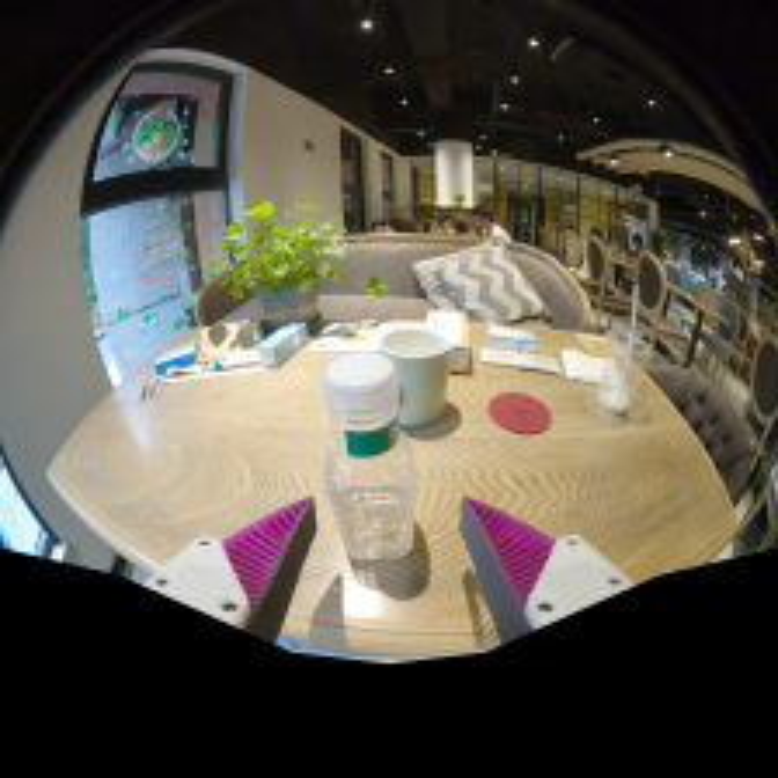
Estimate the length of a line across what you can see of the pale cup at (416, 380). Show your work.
Physical span ≈ 12.2 cm
Opposite edges: (416, 328), (416, 425)
Apparent span = 425 − 328 = 97 px
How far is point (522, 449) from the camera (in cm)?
32.3
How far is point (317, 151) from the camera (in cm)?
228.6
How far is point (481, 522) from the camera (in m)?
0.123
